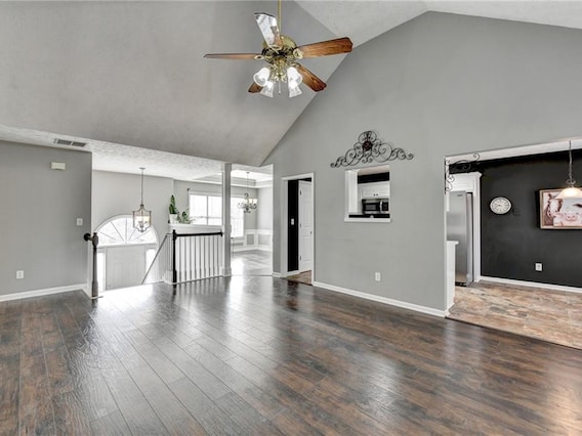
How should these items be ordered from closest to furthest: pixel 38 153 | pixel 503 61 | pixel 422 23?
pixel 503 61
pixel 422 23
pixel 38 153

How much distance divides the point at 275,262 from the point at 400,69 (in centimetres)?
437

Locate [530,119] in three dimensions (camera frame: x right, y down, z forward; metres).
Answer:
(2.72, -1.12, 3.00)

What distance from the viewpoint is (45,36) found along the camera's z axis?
3095 mm

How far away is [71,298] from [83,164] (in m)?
2.39

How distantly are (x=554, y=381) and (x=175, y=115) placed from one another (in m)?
5.49

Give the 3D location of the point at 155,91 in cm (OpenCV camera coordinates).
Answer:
(-192, -180, 402)

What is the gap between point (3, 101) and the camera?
349 cm

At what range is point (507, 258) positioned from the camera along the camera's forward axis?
548 cm

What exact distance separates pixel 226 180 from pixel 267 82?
3706 millimetres

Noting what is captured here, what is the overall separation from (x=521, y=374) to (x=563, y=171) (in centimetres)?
462

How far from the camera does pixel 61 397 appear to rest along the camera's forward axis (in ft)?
6.95

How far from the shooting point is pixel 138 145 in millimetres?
4715

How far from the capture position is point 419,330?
3.23 meters

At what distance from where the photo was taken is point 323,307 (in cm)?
409

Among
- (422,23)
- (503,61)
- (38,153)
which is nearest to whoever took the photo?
(503,61)

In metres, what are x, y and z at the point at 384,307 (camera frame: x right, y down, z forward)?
(1.42, 1.34, 4.06)

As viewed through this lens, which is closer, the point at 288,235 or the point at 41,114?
the point at 41,114

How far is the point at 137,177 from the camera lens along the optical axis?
8.76 m

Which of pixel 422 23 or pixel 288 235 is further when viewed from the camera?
pixel 288 235

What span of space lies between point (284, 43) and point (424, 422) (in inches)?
122

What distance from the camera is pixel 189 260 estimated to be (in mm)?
5805
